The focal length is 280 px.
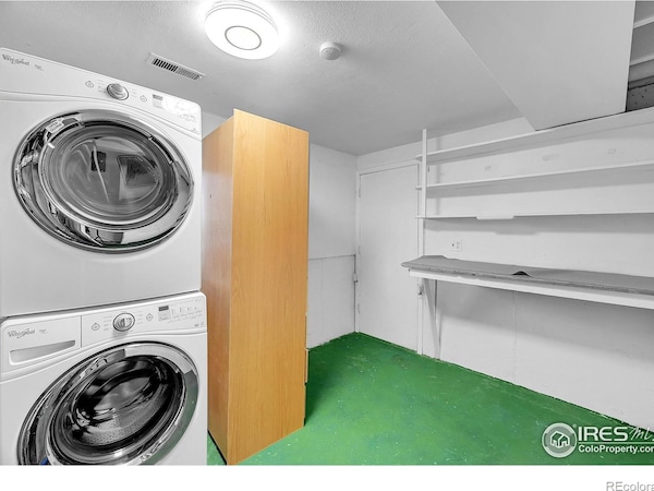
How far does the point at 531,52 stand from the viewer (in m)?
1.07

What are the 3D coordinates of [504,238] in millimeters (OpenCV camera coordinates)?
(1506, -60, 2405)

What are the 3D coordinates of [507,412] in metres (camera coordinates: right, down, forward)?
(1.28, 1.19, 2.00)

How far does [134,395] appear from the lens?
46.2 inches

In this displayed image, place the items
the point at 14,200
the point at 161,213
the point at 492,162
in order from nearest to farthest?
1. the point at 14,200
2. the point at 161,213
3. the point at 492,162

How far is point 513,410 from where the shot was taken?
2.03 metres

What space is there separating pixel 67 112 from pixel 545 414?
311 centimetres

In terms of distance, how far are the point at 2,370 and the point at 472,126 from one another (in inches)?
124

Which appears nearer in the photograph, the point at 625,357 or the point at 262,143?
the point at 262,143

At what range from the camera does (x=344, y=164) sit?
3.36 m

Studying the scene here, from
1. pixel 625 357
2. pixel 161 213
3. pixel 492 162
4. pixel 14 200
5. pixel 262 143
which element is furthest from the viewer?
pixel 492 162

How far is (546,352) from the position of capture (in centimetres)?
221

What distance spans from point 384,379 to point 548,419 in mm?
1146

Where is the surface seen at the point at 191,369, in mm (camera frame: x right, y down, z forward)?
(-567, 517, 1179)

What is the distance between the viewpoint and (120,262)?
107cm

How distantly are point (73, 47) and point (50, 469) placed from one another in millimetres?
1853

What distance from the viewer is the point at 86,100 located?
1.00 meters

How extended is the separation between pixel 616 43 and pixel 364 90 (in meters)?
1.21

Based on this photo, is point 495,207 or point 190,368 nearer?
point 190,368

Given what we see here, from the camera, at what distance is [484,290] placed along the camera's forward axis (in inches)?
99.5

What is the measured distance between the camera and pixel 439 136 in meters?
2.72

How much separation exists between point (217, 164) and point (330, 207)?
173 centimetres

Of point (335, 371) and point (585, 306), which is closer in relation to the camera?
point (585, 306)
